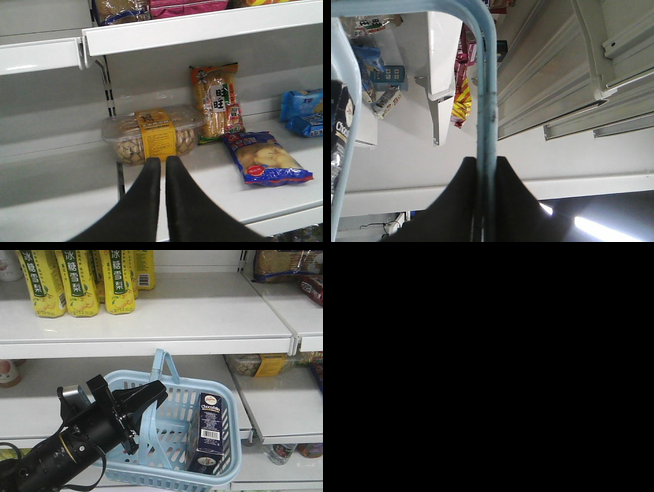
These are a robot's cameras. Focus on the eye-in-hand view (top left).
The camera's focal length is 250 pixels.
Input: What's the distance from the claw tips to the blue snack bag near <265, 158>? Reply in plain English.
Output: Around 42.0cm to the blue snack bag near <265, 158>.
